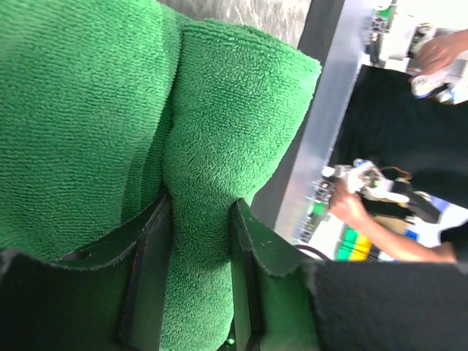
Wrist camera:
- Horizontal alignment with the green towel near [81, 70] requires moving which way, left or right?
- Left.
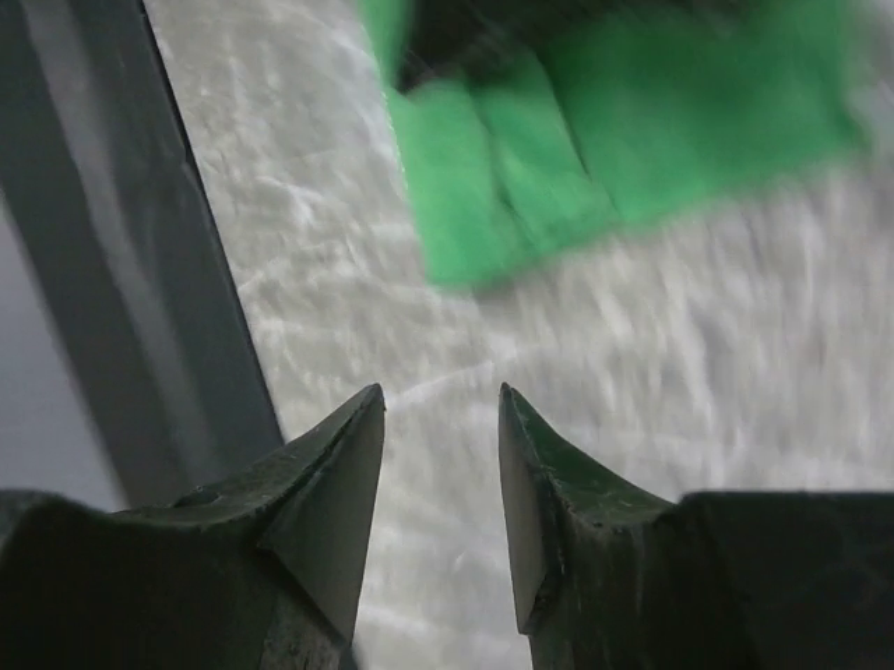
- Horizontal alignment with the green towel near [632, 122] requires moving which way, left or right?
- Right.
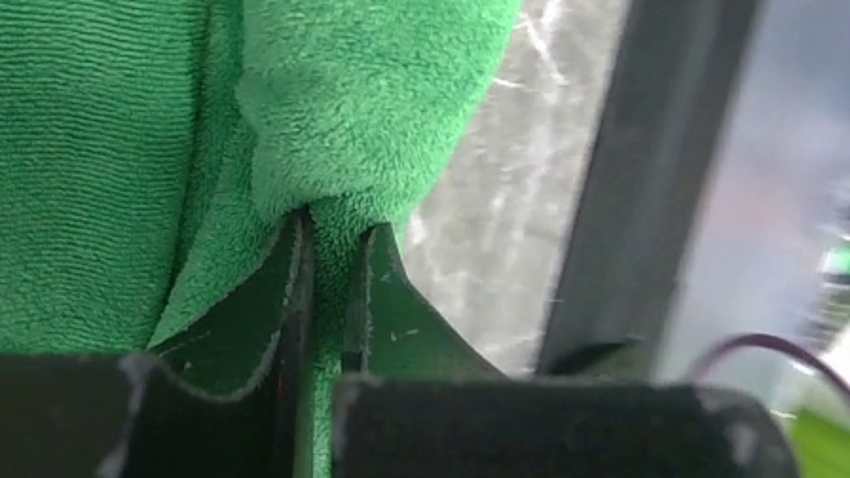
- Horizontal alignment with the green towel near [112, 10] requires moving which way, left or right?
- Left.
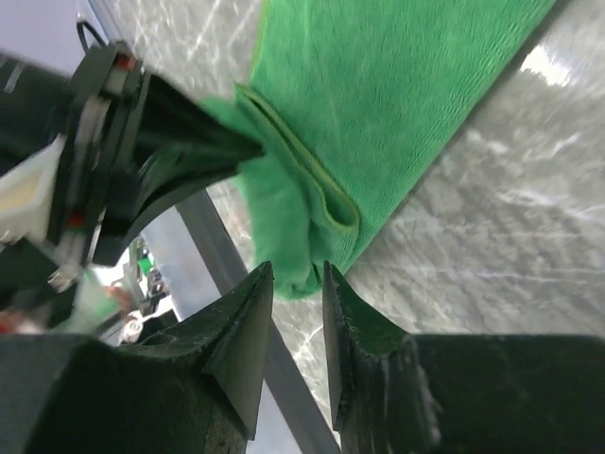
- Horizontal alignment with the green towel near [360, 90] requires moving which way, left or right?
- Right.
